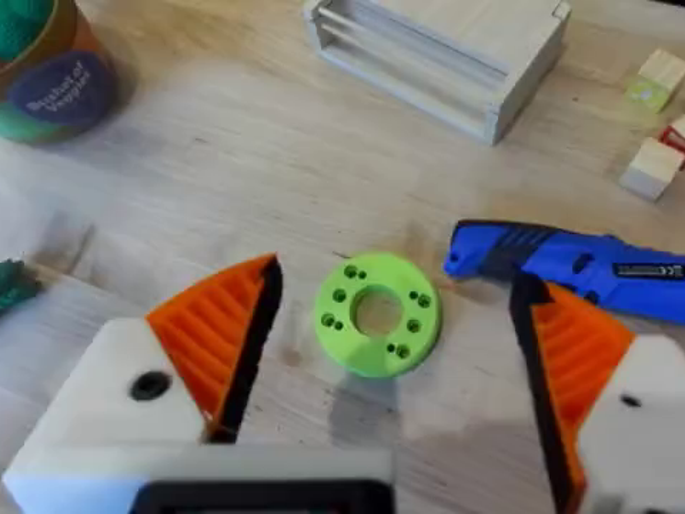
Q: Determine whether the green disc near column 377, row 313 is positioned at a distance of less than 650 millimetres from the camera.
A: Yes.
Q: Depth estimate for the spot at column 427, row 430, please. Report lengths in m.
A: The spot at column 427, row 430 sits about 0.351 metres away.
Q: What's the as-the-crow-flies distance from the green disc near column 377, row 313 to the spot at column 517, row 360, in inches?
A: Looks like 4.1 inches.
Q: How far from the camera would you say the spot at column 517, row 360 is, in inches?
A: Roughly 14.0 inches.
